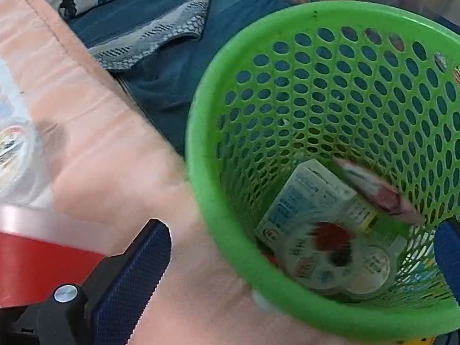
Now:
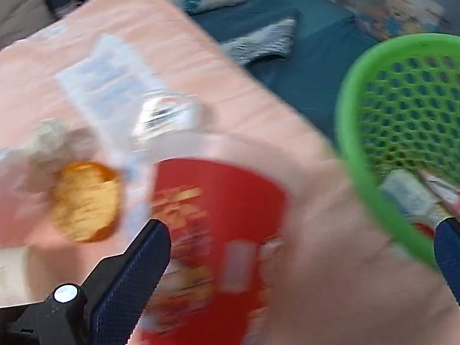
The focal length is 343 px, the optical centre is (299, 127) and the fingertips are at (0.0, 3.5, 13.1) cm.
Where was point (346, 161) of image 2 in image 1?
[192, 184]
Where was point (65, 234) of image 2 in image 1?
out of view
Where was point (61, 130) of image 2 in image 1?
out of view
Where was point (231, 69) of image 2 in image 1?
[92, 76]
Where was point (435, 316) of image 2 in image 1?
out of view
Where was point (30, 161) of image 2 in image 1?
out of view
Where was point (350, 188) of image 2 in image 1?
[198, 220]
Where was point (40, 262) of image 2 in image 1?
out of view
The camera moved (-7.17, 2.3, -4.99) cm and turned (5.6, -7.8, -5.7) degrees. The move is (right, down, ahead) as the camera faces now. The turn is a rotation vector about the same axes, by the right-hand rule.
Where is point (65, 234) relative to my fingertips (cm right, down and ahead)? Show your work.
In image 1: out of view, so can't triangulate
Depth by eye ≈ 18.7 cm
Right of the camera ≈ -16.1 cm
Down from the camera ≈ 7.4 cm
Offset = (right, down, depth) − fingertips = (-16.1, 7.4, 18.7) − (0.0, 3.5, 13.1) = (-16.1, 3.9, 5.6) cm
Between the fingers? no
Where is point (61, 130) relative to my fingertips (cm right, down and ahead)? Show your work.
In image 1: out of view, so can't triangulate
Depth by eye ≈ 21.4 cm
Right of the camera ≈ -18.1 cm
Down from the camera ≈ 0.2 cm
Offset = (right, down, depth) − fingertips = (-18.1, 0.2, 21.4) − (0.0, 3.5, 13.1) = (-18.1, -3.3, 8.3) cm
Between the fingers? no
